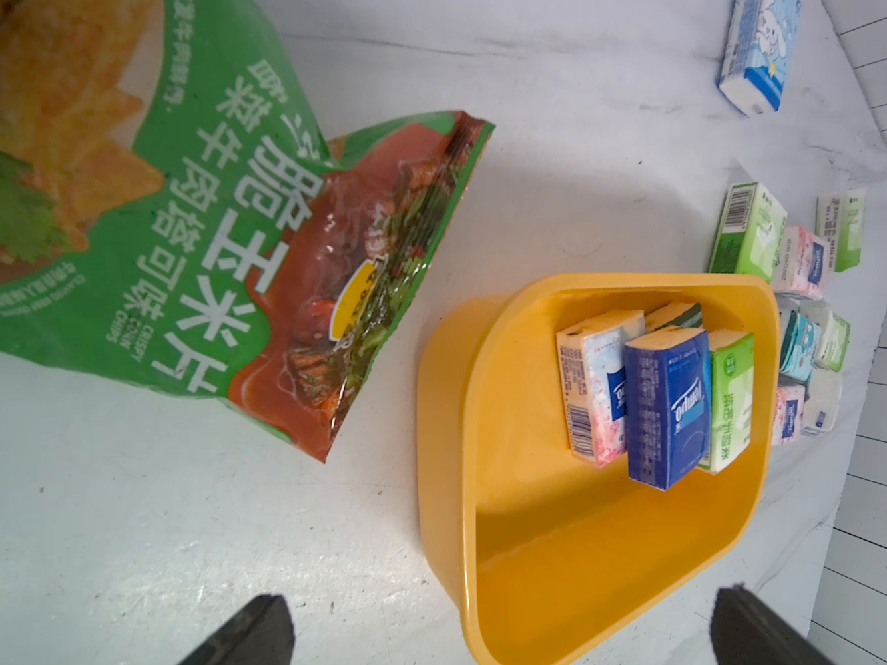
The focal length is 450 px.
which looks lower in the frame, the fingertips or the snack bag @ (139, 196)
The fingertips.
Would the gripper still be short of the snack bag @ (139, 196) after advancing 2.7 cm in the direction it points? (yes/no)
Yes.
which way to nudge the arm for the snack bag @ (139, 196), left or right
Left.
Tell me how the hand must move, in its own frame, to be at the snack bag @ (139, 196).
Left by 8.3 cm; up by 7.2 cm; forward by 4.9 cm.
